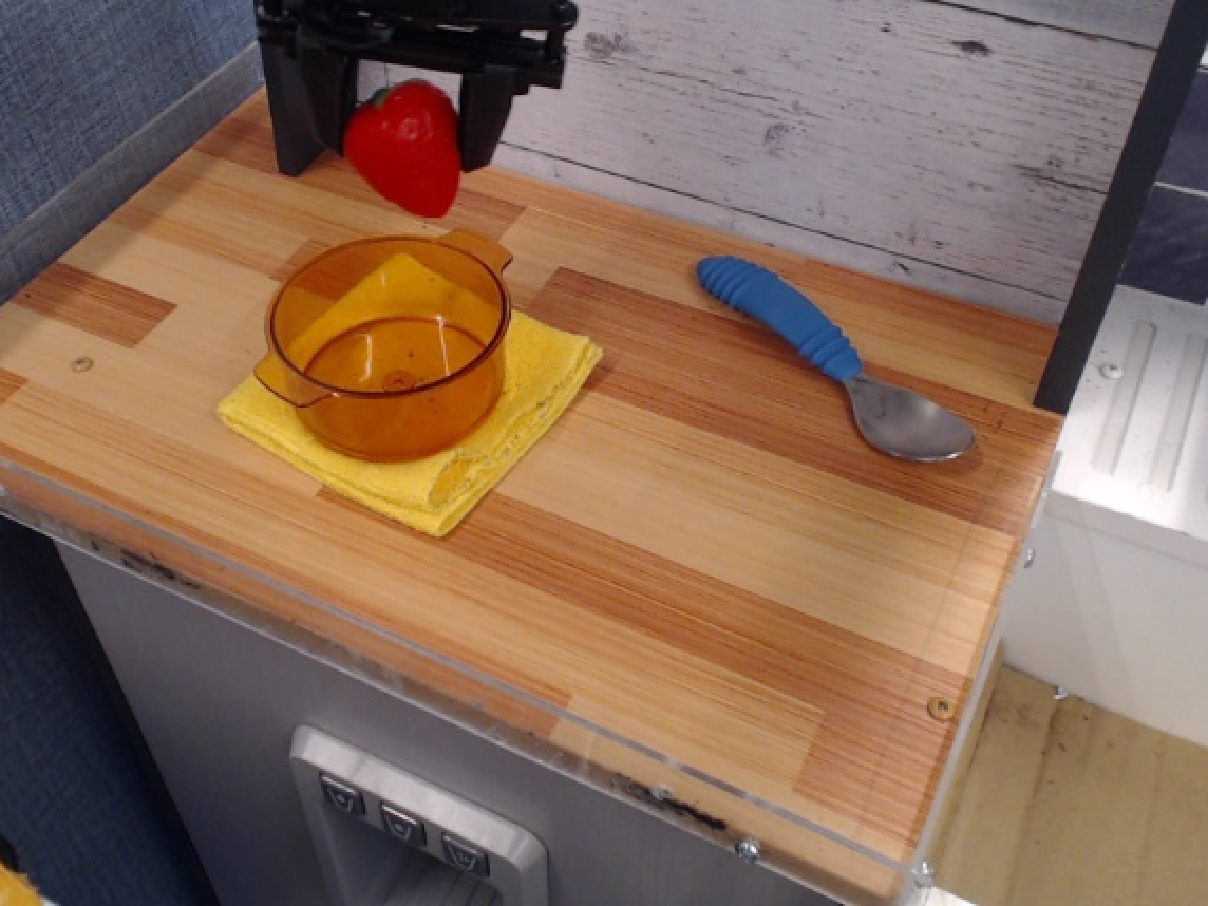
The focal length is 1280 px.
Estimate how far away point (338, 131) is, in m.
0.440
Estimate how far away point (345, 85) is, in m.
0.429
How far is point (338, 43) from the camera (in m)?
0.411
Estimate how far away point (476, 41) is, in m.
0.419
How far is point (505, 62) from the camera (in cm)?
41.0
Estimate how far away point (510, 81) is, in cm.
41.2
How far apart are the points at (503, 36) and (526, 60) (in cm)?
1.1
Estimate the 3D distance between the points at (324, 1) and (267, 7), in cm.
2.4
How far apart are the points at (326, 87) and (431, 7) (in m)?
0.049
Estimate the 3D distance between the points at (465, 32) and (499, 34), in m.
0.015
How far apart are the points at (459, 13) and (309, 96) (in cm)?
6.1
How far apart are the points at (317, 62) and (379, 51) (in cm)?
2.1
